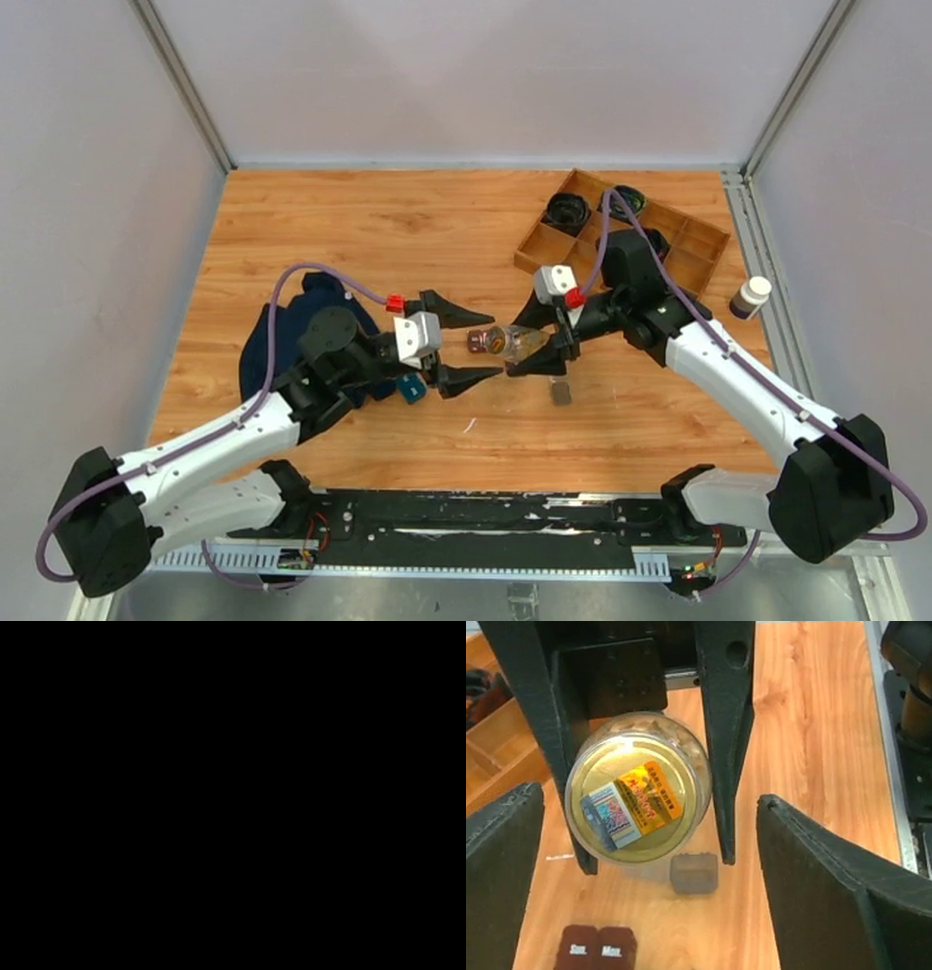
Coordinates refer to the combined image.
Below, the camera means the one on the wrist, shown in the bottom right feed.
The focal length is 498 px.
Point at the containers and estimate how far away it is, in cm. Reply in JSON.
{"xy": [594, 951], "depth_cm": 36.9}
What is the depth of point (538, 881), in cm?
44.8
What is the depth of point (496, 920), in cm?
10.8
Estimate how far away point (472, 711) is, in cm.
53.9
